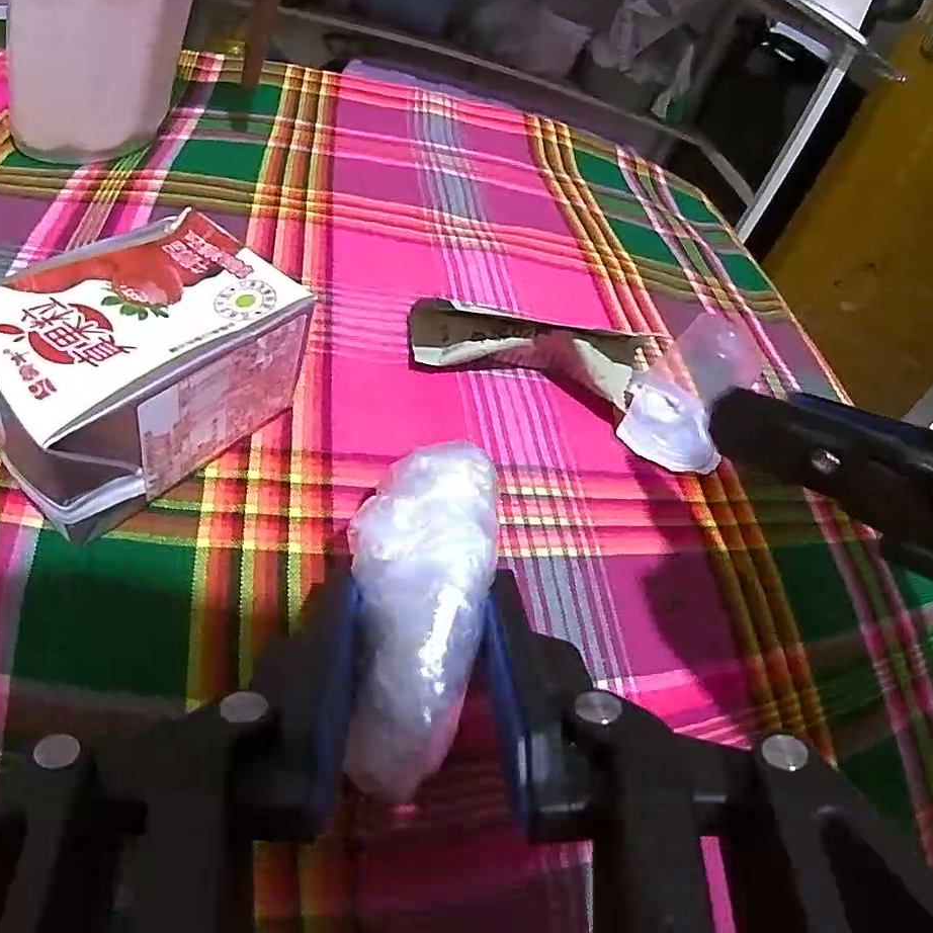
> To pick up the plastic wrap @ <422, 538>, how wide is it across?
Roughly 0.8 in.
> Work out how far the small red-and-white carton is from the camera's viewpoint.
Looks like 4.5 in.
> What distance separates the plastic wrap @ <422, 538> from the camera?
Roughly 4.5 in.
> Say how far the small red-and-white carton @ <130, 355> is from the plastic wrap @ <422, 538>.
I get 2.7 in.
